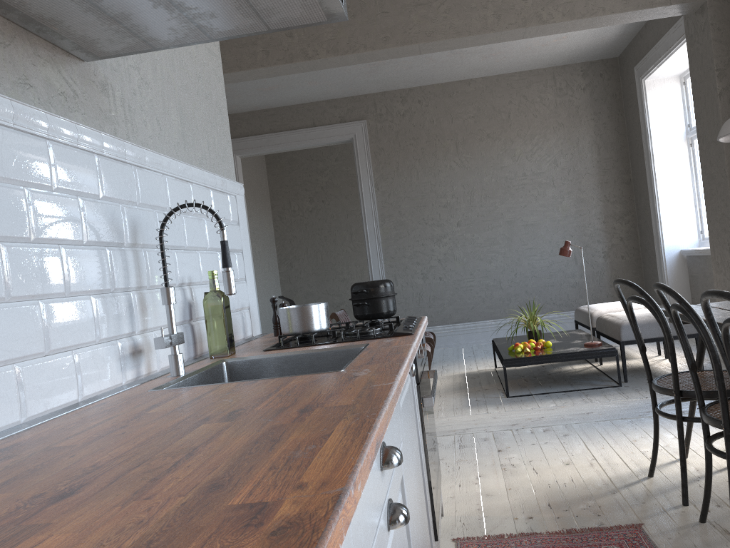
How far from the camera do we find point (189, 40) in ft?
5.30

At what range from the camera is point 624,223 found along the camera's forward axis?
771 centimetres

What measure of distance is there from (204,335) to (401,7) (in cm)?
363

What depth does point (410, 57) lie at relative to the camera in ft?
22.3

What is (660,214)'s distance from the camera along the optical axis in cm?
684

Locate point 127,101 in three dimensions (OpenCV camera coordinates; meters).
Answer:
(-0.79, -0.52, 1.89)

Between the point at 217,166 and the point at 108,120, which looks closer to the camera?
the point at 108,120

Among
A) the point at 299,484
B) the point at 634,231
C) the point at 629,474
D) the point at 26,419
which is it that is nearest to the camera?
the point at 299,484

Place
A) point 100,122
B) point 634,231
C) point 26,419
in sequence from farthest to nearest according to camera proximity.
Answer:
point 634,231 > point 100,122 > point 26,419

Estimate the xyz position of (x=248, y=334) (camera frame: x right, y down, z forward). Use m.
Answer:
(-0.59, 0.25, 2.60)

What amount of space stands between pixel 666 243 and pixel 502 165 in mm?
2143

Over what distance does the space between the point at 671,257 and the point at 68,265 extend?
21.6 feet

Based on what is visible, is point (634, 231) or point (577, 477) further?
point (634, 231)

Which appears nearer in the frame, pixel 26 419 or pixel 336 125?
pixel 26 419

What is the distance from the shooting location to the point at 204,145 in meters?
2.47

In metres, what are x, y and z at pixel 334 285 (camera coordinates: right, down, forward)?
(-0.95, 0.19, 10.45)

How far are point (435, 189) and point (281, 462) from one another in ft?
23.9

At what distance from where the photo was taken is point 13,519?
67cm

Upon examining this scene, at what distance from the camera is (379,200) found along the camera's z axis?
7991 millimetres

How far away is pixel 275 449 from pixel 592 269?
741cm

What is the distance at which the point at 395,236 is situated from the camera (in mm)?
7982

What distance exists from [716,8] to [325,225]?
6.85m

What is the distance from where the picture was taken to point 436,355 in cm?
738
